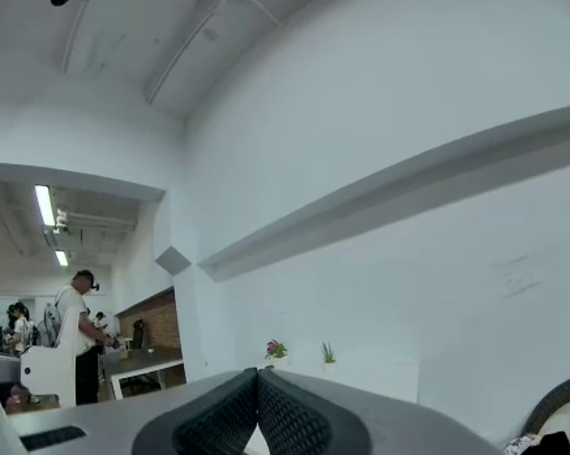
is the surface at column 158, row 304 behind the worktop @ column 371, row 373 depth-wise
yes
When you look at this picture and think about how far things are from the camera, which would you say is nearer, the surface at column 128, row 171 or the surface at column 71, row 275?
the surface at column 128, row 171
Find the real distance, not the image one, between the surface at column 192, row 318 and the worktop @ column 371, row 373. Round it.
128 cm
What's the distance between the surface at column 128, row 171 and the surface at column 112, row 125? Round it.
53 cm
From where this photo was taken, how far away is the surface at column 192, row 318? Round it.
130 cm
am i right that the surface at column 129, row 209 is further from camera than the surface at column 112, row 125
yes
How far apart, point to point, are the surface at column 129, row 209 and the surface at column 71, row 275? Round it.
388 cm
